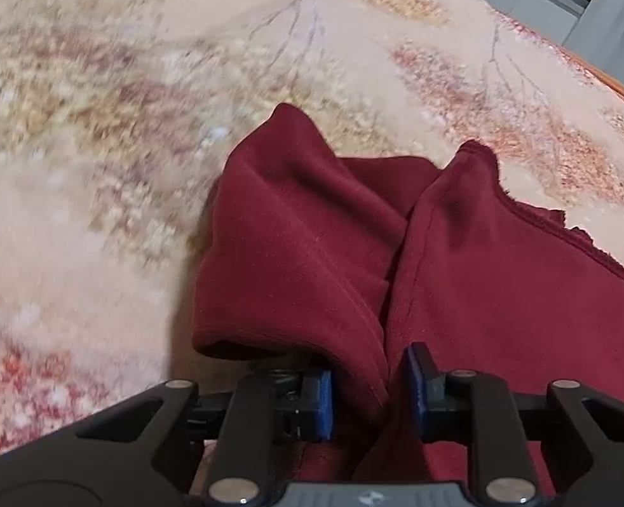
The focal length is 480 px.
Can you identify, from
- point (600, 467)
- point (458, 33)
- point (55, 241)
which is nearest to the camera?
point (600, 467)

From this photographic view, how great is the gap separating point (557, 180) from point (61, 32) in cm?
41.0

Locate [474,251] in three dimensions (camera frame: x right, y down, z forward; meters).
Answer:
(0.085, -0.001, 0.237)

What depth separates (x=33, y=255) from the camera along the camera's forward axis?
15.9cm

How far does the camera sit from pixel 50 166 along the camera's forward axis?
189 mm

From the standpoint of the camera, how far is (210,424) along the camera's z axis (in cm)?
9.4

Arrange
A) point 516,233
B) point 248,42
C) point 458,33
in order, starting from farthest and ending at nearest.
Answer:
point 458,33
point 248,42
point 516,233

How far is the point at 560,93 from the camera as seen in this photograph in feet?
1.614

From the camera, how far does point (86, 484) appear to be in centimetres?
5.9

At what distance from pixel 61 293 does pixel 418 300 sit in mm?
141

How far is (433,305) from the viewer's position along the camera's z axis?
0.194m

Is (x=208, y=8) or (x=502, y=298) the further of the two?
(x=208, y=8)

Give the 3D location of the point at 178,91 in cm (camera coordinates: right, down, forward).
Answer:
(-7.8, -9.1, 25.1)

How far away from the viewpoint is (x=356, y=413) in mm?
136

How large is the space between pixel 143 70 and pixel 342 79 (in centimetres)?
14.6

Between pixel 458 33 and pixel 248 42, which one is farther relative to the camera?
pixel 458 33

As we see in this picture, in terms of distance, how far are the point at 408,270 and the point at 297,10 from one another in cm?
28.8

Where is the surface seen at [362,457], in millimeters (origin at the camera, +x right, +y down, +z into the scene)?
(14, 63, 136)

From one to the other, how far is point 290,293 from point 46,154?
0.142 metres

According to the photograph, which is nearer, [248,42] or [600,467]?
[600,467]

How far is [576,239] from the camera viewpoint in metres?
0.270

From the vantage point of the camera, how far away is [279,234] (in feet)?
0.498

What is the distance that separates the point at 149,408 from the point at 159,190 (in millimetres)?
132
